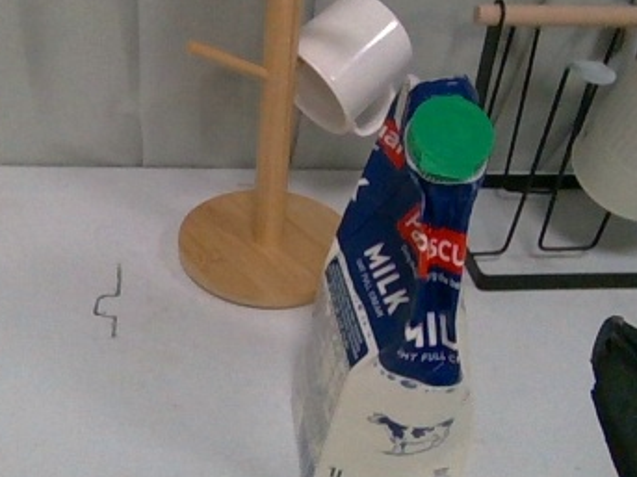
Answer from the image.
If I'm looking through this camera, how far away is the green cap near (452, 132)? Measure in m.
0.269 m
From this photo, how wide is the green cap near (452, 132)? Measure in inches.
1.1 in
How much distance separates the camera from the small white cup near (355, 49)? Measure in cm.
46.1 cm
